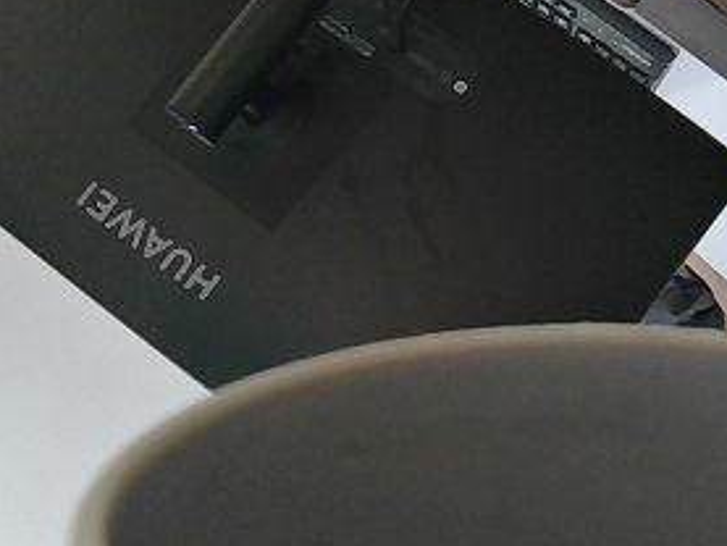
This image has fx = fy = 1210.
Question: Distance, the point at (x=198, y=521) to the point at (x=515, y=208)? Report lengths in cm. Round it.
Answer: 63

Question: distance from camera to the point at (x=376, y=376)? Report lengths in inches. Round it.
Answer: 6

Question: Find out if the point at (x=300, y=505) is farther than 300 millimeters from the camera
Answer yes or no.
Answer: No.

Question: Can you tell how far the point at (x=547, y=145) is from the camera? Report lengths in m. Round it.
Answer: 0.75

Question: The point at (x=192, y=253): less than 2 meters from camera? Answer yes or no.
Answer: Yes.

